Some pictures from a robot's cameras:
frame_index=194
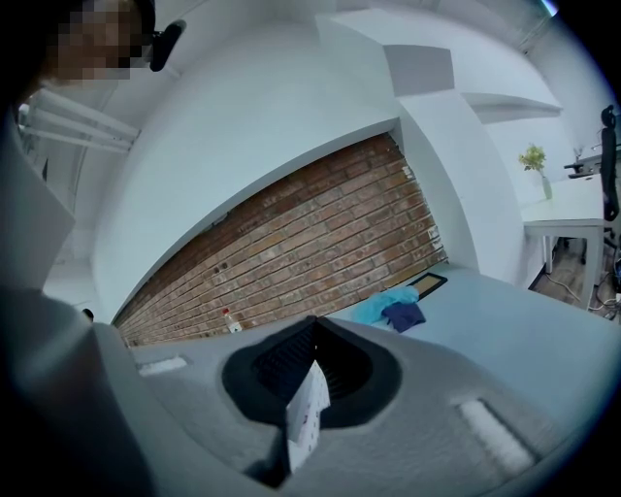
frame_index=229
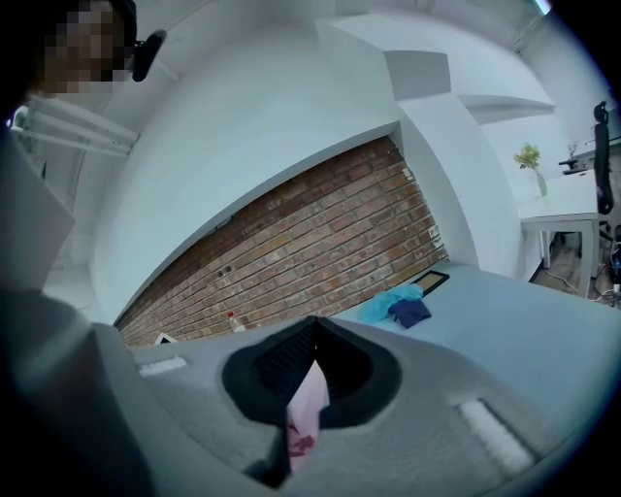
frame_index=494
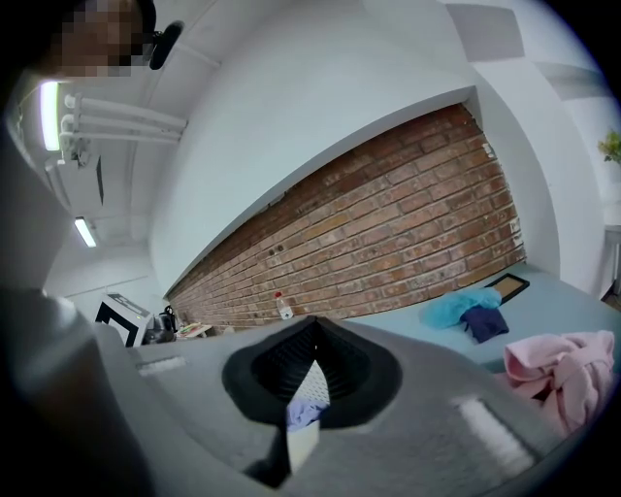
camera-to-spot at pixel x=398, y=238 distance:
51.1 cm
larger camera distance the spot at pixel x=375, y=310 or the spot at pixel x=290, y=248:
The spot at pixel x=290, y=248
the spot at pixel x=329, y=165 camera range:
58.4 cm
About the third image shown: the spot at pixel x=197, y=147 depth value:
84.1 cm
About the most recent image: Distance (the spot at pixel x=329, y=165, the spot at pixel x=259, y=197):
33.2 cm
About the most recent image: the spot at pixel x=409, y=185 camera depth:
46.5 cm
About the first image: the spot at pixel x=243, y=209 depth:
68.9 cm
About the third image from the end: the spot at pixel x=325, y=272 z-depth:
65.8 cm
